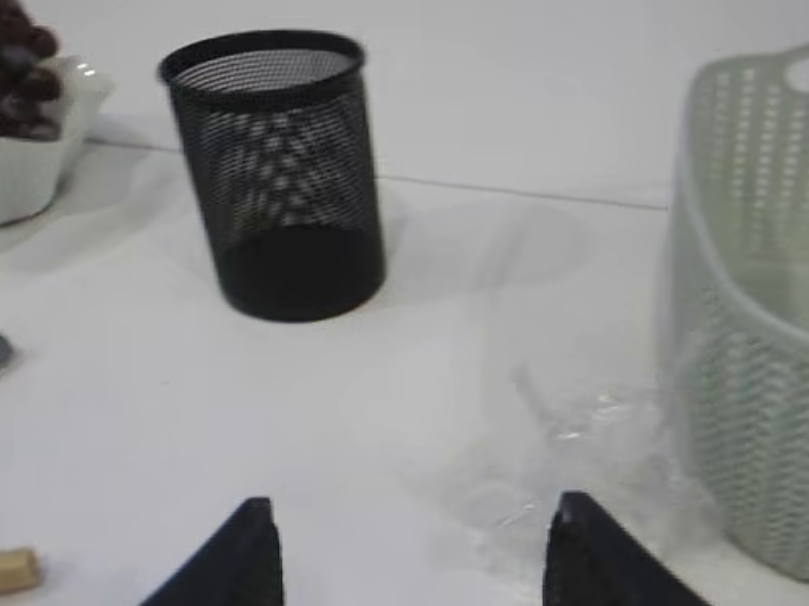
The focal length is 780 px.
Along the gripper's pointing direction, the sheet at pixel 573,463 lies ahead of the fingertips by 126 millimeters.
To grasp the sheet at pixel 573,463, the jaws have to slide right.
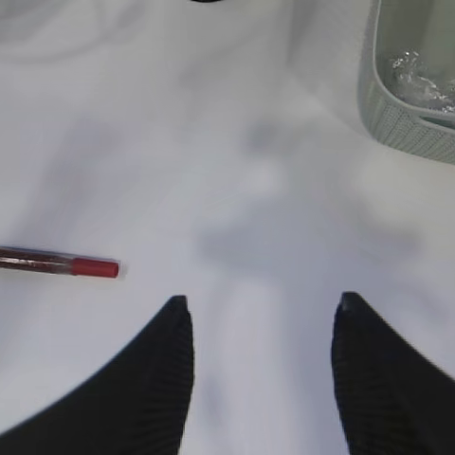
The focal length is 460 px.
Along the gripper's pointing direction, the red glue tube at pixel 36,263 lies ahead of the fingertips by 213 millimeters.
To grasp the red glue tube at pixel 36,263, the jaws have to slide left.
